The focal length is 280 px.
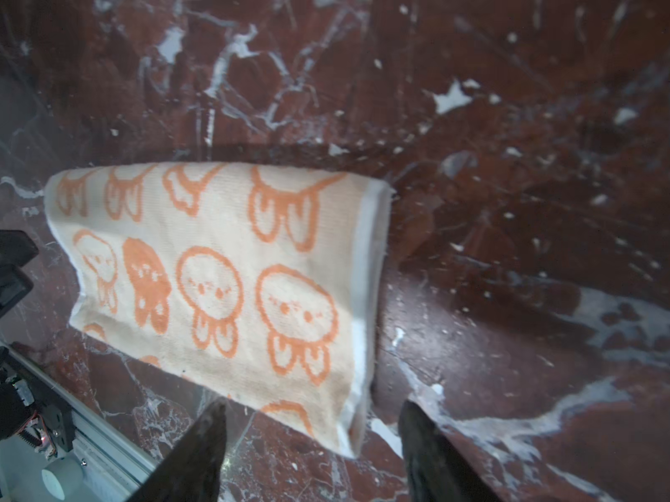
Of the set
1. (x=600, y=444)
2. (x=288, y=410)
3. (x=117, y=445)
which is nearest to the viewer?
(x=600, y=444)

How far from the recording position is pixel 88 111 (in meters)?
0.196

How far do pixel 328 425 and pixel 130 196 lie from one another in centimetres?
16.6

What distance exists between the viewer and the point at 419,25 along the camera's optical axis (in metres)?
0.113

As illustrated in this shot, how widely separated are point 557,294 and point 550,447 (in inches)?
2.52

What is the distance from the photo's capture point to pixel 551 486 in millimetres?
131

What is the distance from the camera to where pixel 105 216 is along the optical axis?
17.6 centimetres

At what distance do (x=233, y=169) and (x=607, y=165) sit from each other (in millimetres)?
145

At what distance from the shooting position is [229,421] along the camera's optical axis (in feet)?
0.680

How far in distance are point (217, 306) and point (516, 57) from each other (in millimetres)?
174

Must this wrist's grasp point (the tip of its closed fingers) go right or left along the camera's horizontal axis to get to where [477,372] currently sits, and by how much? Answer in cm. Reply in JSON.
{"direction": "right", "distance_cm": 7.3}

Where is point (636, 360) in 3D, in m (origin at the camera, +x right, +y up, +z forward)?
(0.107, -0.037, 0.111)

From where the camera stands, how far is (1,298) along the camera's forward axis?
0.119m

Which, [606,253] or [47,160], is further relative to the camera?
[47,160]

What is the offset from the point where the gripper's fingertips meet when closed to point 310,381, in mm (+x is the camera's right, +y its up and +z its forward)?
(-5, -16, 62)

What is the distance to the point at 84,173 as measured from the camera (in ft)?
0.595

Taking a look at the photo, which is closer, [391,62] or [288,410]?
[391,62]

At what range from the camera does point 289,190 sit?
0.396 ft

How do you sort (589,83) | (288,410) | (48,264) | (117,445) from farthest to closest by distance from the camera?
(117,445)
(48,264)
(288,410)
(589,83)

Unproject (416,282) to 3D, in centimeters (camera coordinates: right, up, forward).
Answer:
(3.7, -1.4, 13.4)

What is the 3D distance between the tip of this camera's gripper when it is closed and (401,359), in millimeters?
66

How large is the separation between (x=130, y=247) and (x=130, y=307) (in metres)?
0.052

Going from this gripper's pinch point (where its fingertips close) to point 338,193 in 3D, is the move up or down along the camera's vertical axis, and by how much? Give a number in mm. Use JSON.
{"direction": "up", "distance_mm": 72}

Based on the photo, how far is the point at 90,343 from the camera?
0.887 ft

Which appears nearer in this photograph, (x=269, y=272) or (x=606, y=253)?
(x=606, y=253)

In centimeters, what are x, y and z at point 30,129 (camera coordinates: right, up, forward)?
(-27.6, 10.3, 23.2)

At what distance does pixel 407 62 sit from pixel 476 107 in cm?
3.2
